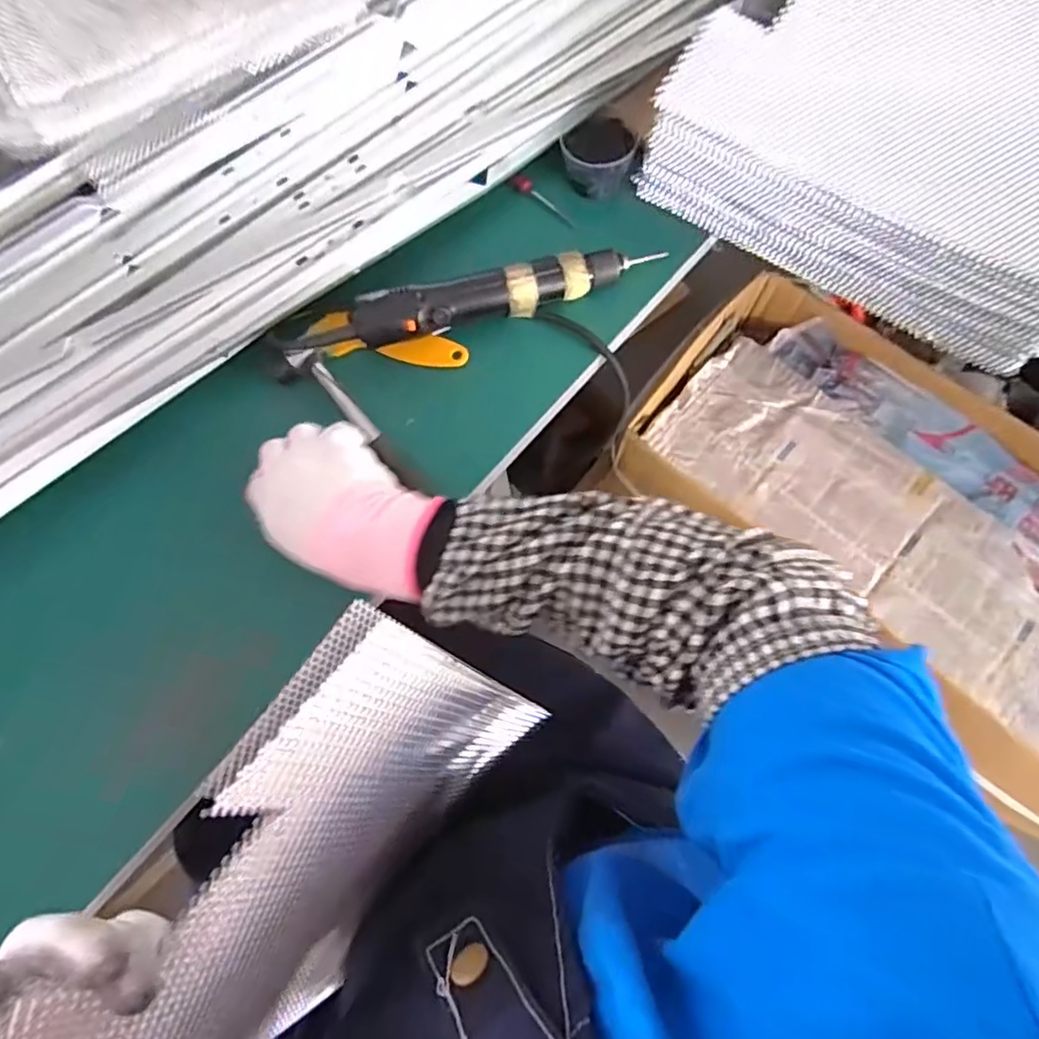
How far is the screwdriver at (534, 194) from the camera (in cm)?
55.4
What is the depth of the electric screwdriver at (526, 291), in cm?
48.9
